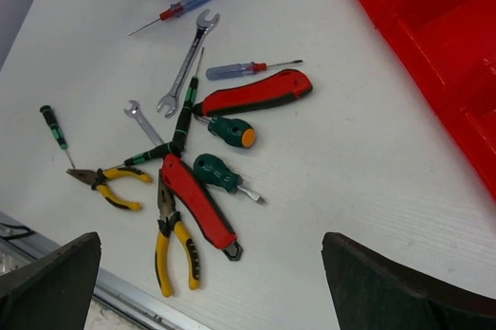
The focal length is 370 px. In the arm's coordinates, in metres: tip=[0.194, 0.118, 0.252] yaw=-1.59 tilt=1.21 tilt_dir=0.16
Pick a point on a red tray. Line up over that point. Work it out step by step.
Red tray: pixel (440, 6)
Going straight down, the gripper lands at: (326, 282)
Gap right in the image ≈ 0.148 m
Gap up in the image ≈ 0.263 m
Image right, in the arm's axes = (cos(yaw), sin(yaw)) = (cos(-1.59), sin(-1.59)) = (-0.019, -1.000)
Image up, in the arm's axes = (-sin(yaw), cos(yaw)) = (1.000, -0.019)
Move = gap right * image right + gap up * image up = 0.148 * (-0.019, -1.000) + 0.263 * (1.000, -0.019) = (0.260, -0.153) m
Goal = tip + move = (0.194, 0.118) + (0.260, -0.153) = (0.454, -0.035) m
Length of the move = sqrt(0.260^2 + (-0.153)^2) = 0.302 m
Lined up before moving (within 0.02 m)? 0.302 >= 0.02, so no
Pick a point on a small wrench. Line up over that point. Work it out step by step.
Small wrench: pixel (168, 100)
Going straight down, the gripper lands at: (326, 282)
Gap right in the image ≈ -0.188 m
Gap up in the image ≈ 0.255 m
Image right, in the arm's axes = (cos(yaw), sin(yaw)) = (cos(-1.59), sin(-1.59)) = (-0.019, -1.000)
Image up, in the arm's axes = (-sin(yaw), cos(yaw)) = (1.000, -0.019)
Move = gap right * image right + gap up * image up = -0.188 * (-0.019, -1.000) + 0.255 * (1.000, -0.019) = (0.259, 0.183) m
Goal = tip + move = (0.194, 0.118) + (0.259, 0.183) = (0.453, 0.301) m
Length of the move = sqrt(0.259^2 + 0.183^2) = 0.317 m
Lined up before moving (within 0.02 m)? 0.317 >= 0.02, so no
